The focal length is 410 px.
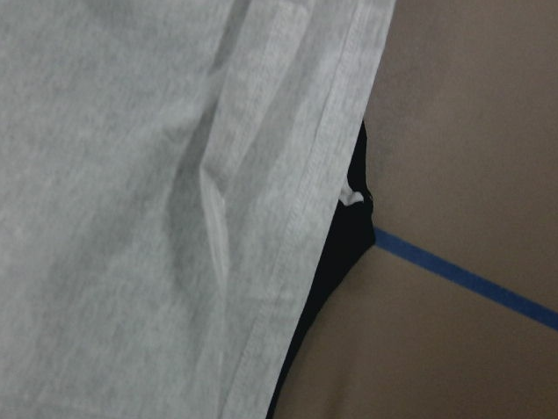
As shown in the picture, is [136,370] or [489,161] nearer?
[136,370]

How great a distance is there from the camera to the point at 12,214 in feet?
0.615

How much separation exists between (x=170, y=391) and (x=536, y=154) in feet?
0.815

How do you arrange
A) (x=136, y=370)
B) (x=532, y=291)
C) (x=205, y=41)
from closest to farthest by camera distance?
(x=136, y=370) → (x=205, y=41) → (x=532, y=291)

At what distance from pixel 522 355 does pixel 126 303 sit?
216 millimetres

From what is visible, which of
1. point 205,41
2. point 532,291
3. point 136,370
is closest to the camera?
point 136,370

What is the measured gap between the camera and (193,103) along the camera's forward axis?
0.208m

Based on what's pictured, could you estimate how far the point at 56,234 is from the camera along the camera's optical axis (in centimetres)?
18.8

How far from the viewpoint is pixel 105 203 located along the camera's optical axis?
19.4 centimetres

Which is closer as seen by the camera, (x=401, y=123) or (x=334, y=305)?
(x=334, y=305)

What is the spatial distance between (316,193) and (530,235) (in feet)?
0.444

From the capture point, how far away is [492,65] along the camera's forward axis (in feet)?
0.830

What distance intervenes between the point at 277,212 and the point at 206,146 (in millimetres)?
49

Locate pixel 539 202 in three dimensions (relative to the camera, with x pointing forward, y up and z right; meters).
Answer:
(0.246, 0.004, 0.158)

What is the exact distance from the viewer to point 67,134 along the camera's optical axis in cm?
19.8

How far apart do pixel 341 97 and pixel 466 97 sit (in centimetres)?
8.6

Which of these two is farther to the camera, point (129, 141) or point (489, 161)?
point (489, 161)

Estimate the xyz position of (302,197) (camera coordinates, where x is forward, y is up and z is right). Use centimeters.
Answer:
(21.2, 0.6, 1.2)

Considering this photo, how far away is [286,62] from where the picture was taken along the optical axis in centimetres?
21.7

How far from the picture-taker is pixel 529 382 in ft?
0.747

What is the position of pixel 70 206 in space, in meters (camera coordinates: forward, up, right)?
(0.191, 0.001, -0.098)

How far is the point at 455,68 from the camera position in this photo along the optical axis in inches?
9.79

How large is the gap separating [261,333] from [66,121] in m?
0.141
